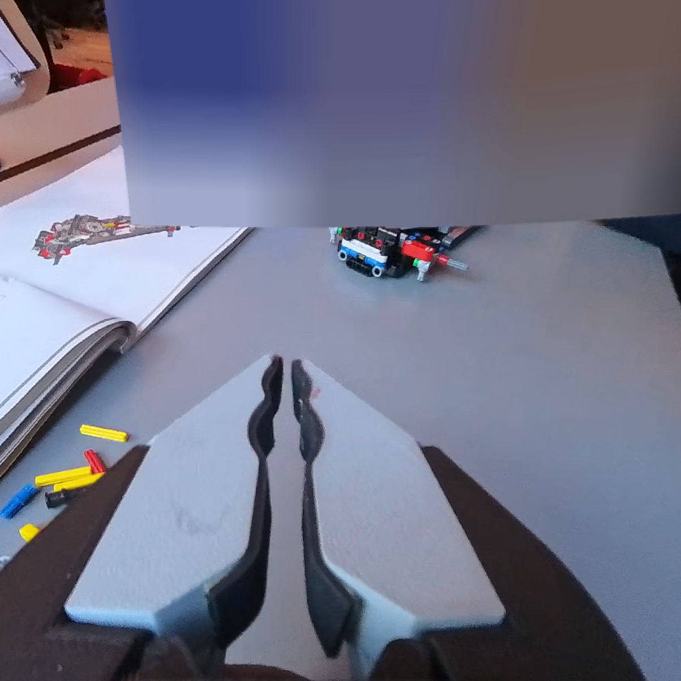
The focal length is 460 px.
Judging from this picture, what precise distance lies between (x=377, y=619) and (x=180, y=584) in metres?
0.029

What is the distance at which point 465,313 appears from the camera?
1.106 feet

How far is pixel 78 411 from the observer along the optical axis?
21.8 centimetres

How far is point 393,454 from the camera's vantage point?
0.093 meters

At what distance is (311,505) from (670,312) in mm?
382

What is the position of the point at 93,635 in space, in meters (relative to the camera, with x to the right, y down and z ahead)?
(-0.034, 0.040, 0.053)

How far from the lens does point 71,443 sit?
7.95 inches

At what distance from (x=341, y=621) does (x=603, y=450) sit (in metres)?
0.228

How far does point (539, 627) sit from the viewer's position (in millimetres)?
61

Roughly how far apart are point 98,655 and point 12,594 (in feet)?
0.058

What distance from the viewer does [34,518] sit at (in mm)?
170

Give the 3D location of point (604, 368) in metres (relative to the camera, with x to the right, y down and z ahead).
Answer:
(0.163, 0.021, 0.307)

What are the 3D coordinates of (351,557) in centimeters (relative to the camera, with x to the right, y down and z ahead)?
(0.1, 3.5, 6.9)

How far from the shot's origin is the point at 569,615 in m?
0.063

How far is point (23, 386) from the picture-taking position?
0.194 m

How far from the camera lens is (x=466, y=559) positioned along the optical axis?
0.232 feet

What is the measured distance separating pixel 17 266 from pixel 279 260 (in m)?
0.186
